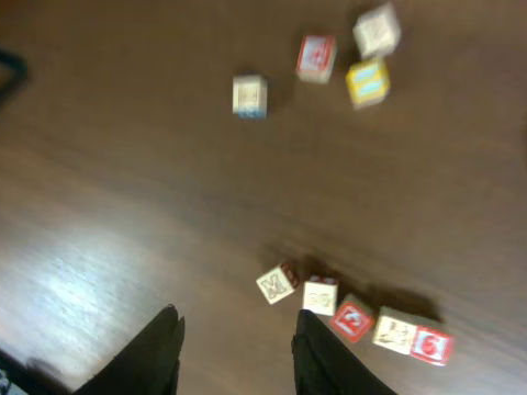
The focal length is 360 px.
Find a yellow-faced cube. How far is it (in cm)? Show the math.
Pixel: (366, 78)
Endpoints: (348, 88), (387, 78)
Size in the image = sqrt((387 - 348)^2 + (88 - 78)^2) = 40 px
Actual size ≈ 3.6 cm
Distance = focal length * actual size / size in the image = 360 * 3.6 / 40 = 32.4 cm
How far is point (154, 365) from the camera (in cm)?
6.9
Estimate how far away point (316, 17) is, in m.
0.379
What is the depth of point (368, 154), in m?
0.363
